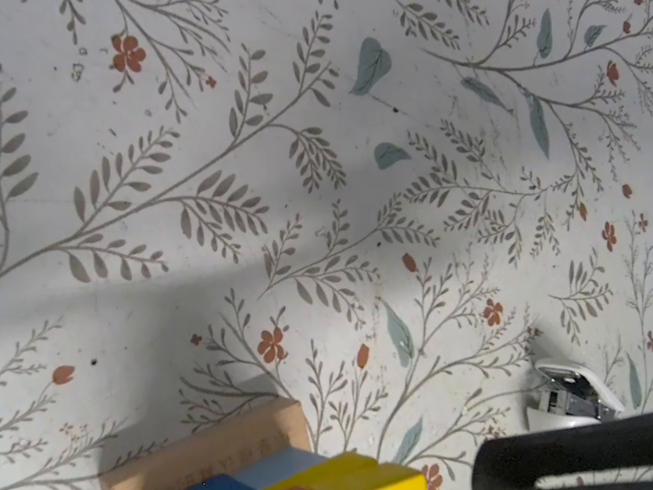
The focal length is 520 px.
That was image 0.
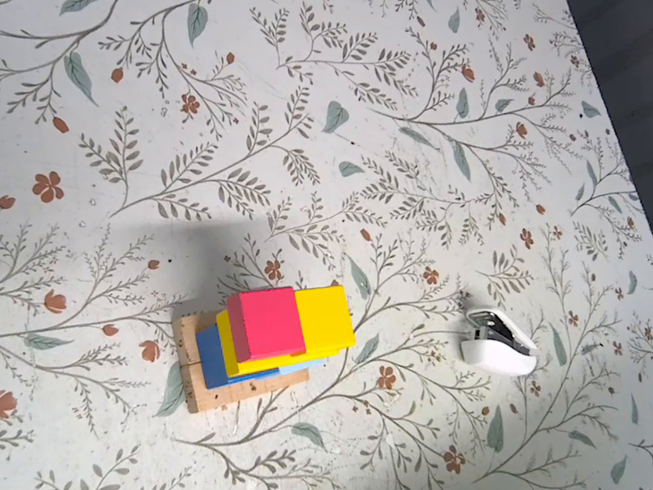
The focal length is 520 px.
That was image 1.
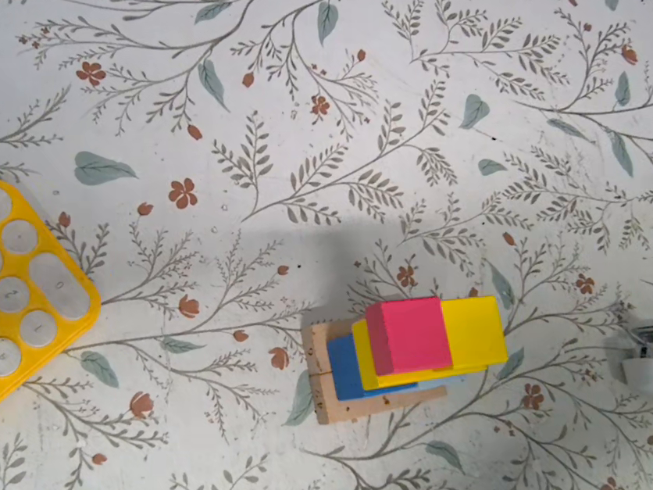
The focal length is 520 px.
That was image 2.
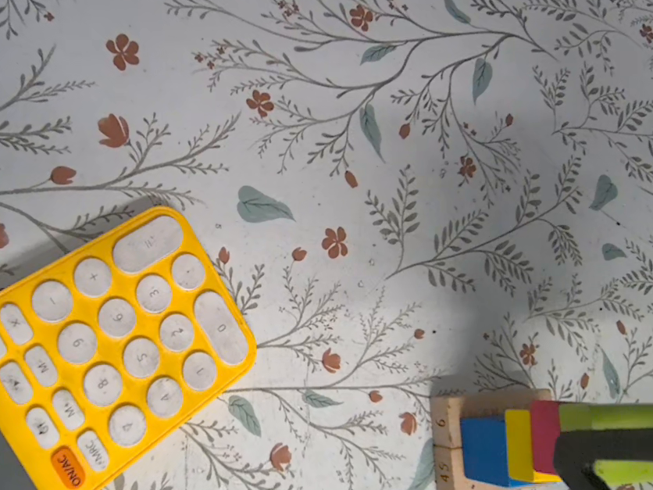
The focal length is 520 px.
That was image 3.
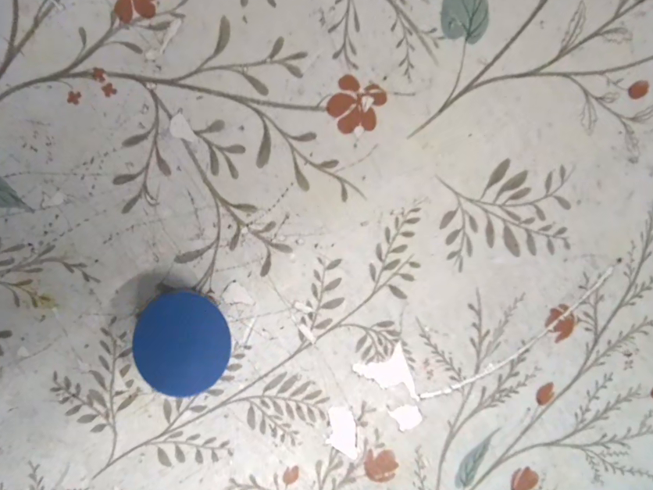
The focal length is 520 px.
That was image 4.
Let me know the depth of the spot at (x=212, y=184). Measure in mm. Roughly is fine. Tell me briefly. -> Roughly 168 mm.
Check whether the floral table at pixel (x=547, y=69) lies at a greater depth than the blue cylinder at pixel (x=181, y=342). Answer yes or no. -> yes
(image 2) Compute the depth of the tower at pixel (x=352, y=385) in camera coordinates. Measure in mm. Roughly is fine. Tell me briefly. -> The tower at pixel (x=352, y=385) sits about 262 mm away.
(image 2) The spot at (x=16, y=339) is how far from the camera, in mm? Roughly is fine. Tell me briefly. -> About 220 mm from the camera.
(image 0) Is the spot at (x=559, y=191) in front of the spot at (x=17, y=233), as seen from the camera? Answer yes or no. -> no
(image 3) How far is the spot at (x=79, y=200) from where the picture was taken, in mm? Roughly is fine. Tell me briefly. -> 233 mm, roughly.
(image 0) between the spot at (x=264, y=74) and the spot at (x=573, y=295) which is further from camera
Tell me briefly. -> I'd go with the spot at (x=573, y=295).
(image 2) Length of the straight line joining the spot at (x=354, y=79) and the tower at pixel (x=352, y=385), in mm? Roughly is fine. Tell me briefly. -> Around 194 mm, point to point.
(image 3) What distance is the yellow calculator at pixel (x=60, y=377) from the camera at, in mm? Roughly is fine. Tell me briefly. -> It's about 200 mm away.
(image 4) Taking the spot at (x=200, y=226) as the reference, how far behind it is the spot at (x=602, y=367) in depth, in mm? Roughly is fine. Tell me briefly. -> Estimated 45 mm.
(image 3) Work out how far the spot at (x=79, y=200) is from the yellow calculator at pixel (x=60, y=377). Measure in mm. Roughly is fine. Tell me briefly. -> That's roughly 78 mm.
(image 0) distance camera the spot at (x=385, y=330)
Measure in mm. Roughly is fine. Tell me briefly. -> 245 mm or so.
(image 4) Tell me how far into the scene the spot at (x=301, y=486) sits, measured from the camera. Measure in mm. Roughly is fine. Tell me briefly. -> Close to 179 mm.
